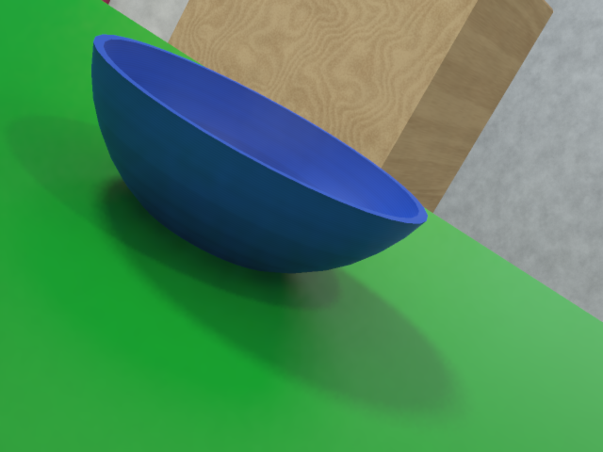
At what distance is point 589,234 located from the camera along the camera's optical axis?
139.43 inches

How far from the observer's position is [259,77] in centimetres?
144.6

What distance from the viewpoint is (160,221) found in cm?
27.2

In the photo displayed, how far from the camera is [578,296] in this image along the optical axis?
3526mm

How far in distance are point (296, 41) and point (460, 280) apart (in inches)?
41.56

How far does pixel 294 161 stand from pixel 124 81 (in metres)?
0.101

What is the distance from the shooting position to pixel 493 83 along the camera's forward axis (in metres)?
1.577

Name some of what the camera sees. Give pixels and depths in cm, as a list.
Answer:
- bowl (232, 183): 23.9 cm

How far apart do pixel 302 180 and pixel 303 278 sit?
0.155 ft

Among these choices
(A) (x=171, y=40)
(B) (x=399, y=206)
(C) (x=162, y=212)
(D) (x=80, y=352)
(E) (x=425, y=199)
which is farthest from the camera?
(E) (x=425, y=199)

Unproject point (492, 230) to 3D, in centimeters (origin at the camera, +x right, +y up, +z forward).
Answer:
(76.1, -1.7, 382.2)

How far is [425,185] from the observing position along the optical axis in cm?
159.1

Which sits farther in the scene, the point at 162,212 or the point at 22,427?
the point at 162,212

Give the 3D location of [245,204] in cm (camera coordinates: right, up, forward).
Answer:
(-1.4, 0.5, 24.2)

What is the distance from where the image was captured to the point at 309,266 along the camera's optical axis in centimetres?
26.8

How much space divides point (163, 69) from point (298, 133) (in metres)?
0.053

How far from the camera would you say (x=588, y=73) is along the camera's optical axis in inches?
144.11
